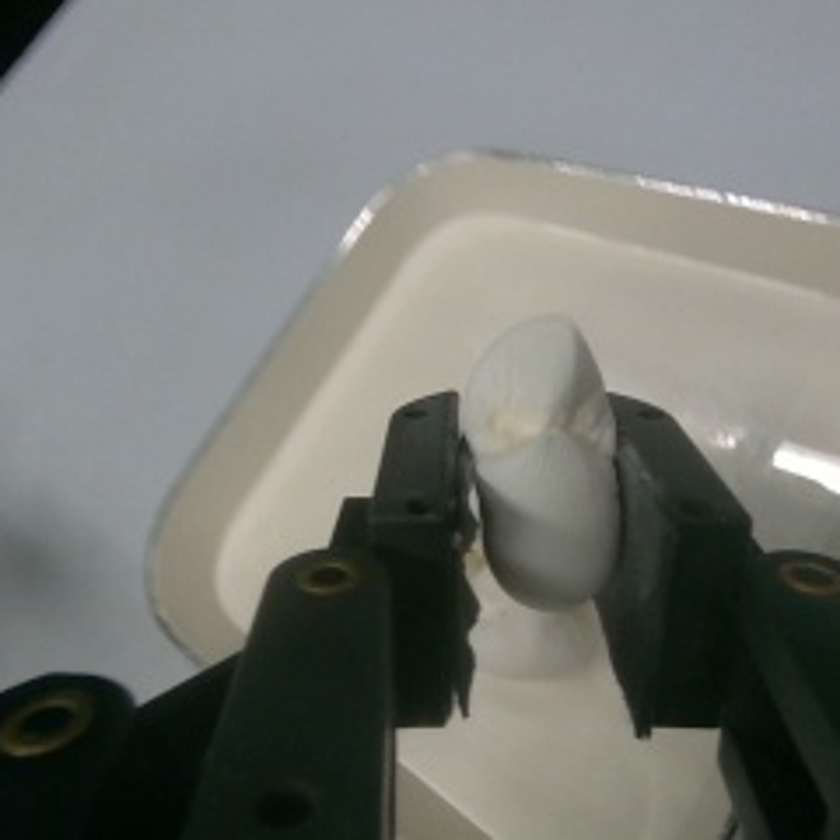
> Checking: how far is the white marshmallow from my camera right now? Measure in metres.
0.086 meters
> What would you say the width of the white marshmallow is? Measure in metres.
0.015 meters
